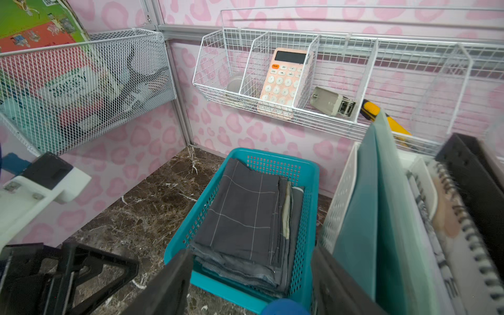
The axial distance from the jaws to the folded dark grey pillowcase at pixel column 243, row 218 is 9.8in.
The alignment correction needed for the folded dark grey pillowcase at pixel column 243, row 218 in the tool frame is 0.7in to the left and 8.4in down.
